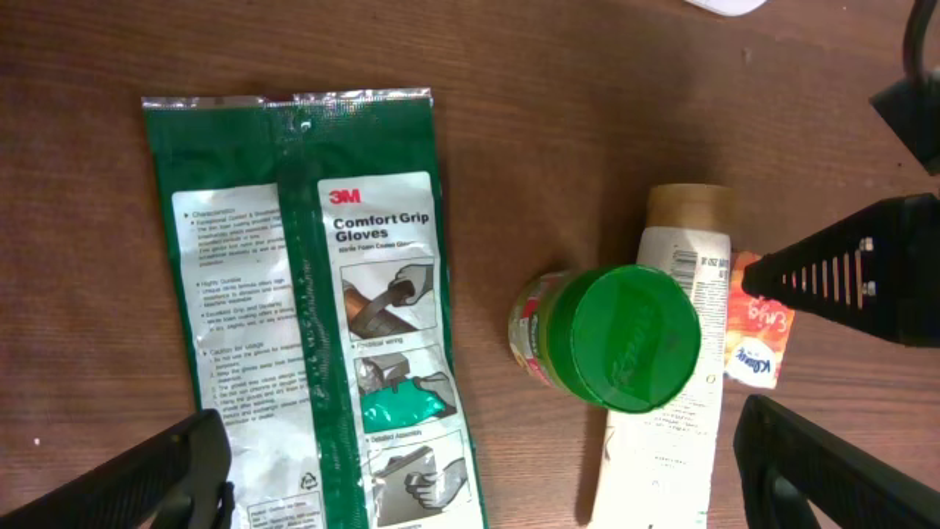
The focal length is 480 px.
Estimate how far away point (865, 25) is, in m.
0.375
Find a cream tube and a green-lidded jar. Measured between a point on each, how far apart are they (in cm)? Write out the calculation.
Cream tube: at (654, 485), depth ~ 27.6 cm
Green-lidded jar: at (605, 331), depth ~ 20.5 cm
Offset in the image plane ~ 11.1 cm
Depth offset = 27.6 - 20.5 = 7.1 cm
Straight-line distance = sqrt(offset in the image plane**2 + depth offset**2) = sqrt(11.1**2 + 7.1**2) = 13.2 cm
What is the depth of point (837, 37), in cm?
36.7
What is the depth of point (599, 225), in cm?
30.3
